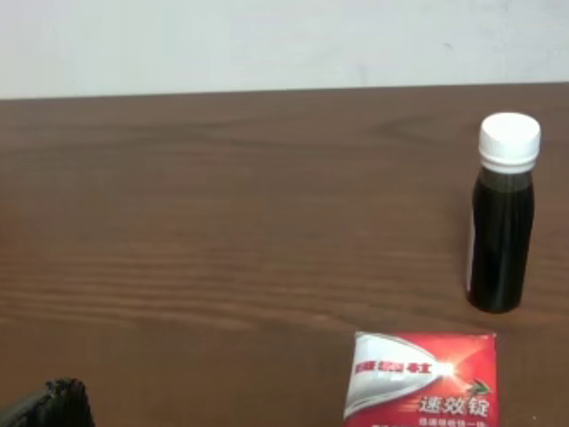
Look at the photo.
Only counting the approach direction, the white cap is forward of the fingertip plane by 7.5 inches.
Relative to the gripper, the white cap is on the right.
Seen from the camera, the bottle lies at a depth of 11.7 inches.
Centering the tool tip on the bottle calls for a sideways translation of 3.3 inches to the right.
